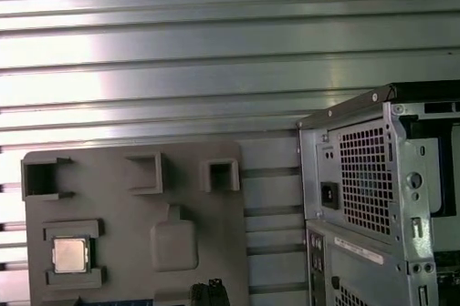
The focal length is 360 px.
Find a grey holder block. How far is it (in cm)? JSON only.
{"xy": [218, 173], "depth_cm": 35.6}
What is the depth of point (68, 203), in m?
0.36
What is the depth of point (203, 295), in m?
0.14
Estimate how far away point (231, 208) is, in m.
0.37
